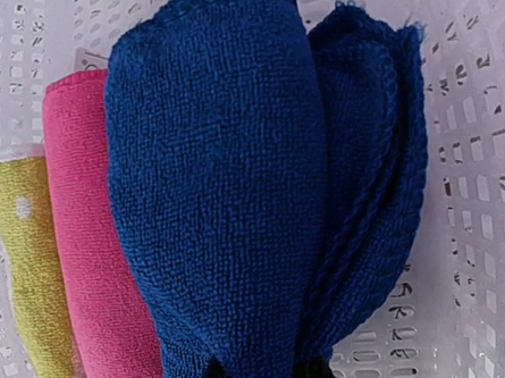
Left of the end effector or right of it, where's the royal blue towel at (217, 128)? I'm going with left.
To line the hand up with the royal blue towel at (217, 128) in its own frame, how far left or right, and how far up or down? Go 0.011 meters to the left and 0.059 meters up.
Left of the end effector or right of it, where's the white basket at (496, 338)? I'm going with right.
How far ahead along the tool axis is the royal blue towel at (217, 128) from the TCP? That'd be 0.013 meters.
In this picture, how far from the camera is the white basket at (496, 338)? Maybe 0.090 meters.
